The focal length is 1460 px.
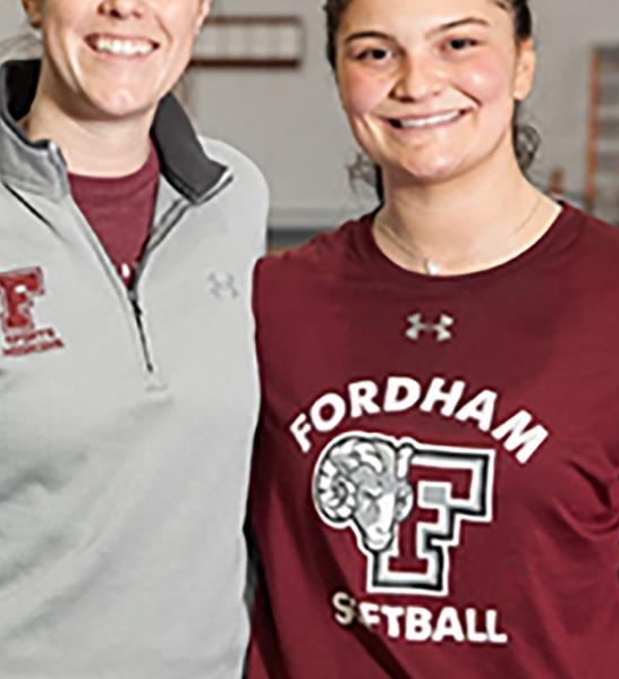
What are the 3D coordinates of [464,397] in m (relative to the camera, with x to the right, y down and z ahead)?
(0.18, 0.07, 1.75)

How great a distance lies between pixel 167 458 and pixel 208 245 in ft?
1.08

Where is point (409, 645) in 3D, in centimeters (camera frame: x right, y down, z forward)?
(12, 36, 176)

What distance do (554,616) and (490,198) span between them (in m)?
0.52

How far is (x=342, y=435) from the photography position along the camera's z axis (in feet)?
5.83

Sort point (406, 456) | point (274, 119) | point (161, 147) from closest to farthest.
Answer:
point (406, 456) < point (161, 147) < point (274, 119)

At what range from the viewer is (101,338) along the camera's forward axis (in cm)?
183

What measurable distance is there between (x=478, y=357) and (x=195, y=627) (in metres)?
0.51

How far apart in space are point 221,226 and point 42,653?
0.63 meters

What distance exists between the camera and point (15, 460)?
1.79m

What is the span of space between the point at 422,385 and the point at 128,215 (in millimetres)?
492

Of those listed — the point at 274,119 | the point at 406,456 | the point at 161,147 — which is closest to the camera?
the point at 406,456

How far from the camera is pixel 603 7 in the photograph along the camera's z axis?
17227mm

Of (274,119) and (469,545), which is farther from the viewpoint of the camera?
(274,119)

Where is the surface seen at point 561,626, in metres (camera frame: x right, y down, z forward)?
(0.30, 0.34, 1.76)

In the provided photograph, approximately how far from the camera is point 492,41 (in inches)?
72.2

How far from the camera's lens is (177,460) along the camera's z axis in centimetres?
183

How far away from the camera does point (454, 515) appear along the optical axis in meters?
1.75

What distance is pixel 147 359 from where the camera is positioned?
6.02ft

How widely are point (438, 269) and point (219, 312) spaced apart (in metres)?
0.30

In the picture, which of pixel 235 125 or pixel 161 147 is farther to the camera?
pixel 235 125

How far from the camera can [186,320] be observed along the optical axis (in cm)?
190

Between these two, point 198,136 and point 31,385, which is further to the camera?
point 198,136
